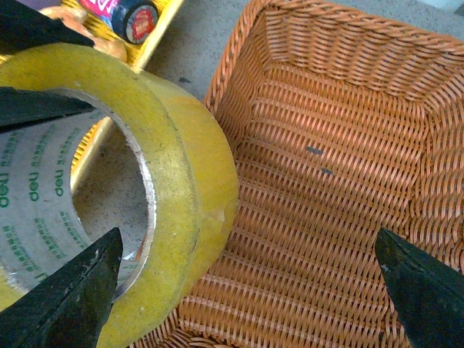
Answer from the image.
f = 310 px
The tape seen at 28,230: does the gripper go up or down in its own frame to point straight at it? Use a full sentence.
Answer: In gripper coordinates, pointing straight at the tape seen at 28,230 requires the gripper to move down.
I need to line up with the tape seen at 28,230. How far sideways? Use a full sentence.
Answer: The side offset from the fingertips to the tape seen at 28,230 works out to 9.5 cm left.
